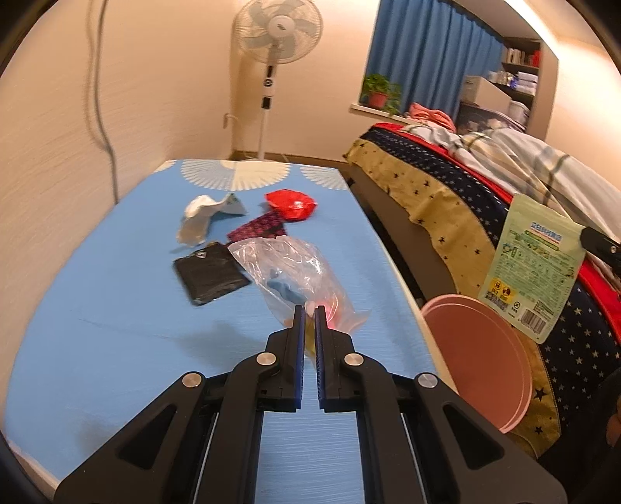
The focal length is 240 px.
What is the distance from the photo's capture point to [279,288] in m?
0.127

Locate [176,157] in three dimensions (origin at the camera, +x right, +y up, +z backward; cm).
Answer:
(-39.8, 28.4, -58.8)

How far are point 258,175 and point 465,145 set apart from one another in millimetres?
600

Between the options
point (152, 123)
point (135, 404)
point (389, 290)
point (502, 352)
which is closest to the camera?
point (135, 404)

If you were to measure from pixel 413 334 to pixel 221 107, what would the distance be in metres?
1.200

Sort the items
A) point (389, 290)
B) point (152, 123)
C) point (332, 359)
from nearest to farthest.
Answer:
point (332, 359) < point (389, 290) < point (152, 123)

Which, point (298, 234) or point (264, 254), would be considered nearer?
point (264, 254)

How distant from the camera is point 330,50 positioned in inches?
42.76

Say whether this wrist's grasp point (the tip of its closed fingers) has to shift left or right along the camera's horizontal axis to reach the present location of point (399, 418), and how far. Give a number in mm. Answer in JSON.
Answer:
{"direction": "right", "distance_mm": 24}

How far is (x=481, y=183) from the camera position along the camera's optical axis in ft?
1.353

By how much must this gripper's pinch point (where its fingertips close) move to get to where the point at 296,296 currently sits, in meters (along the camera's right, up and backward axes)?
(-0.007, 0.012, 0.005)

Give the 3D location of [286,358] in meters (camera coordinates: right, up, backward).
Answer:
(-0.009, -0.039, -0.083)

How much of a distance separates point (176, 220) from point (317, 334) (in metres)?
0.332

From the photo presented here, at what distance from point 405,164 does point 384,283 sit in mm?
575

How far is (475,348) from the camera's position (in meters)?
0.355

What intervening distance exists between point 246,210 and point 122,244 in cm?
20.5

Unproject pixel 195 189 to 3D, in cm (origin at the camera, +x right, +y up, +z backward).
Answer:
(-22.9, 12.7, -42.3)

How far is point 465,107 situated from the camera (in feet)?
5.861

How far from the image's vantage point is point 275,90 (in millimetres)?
1218

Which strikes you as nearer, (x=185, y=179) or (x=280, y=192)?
(x=280, y=192)

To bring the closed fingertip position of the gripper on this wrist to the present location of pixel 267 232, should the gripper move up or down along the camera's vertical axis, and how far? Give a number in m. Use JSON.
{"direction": "up", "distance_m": 0.062}

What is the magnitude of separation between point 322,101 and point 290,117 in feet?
0.761

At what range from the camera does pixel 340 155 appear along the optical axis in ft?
5.165

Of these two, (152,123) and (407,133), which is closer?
(152,123)

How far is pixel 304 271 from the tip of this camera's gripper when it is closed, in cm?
2.5

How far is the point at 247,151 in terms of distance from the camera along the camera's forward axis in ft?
4.777

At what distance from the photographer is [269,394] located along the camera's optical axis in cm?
6.6
